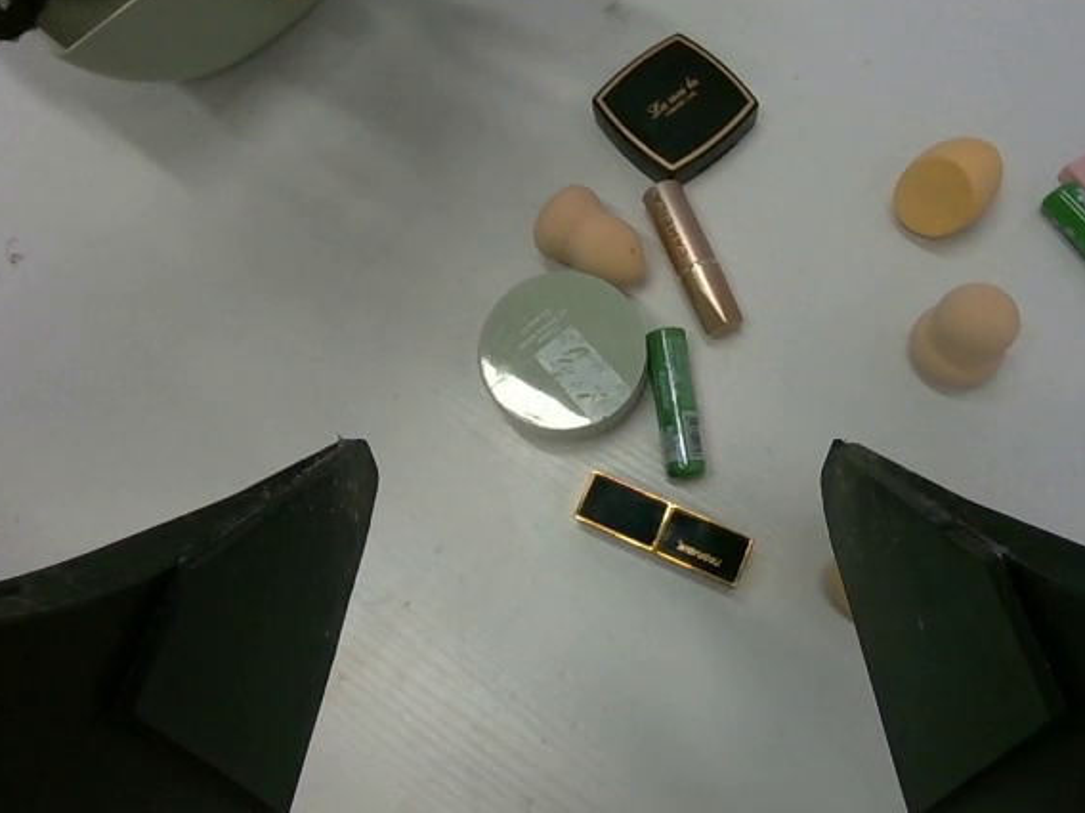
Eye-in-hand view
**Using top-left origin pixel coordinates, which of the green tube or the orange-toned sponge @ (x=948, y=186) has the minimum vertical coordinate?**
The orange-toned sponge.

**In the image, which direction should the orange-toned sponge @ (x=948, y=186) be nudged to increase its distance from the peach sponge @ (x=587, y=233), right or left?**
Right.

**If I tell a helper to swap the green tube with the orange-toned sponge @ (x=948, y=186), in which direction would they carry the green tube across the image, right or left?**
Right.

